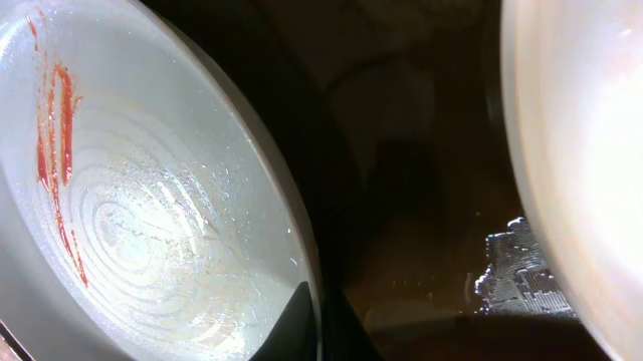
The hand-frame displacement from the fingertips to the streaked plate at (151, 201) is 0.059 m to the left, 0.016 m up and 0.029 m forward.
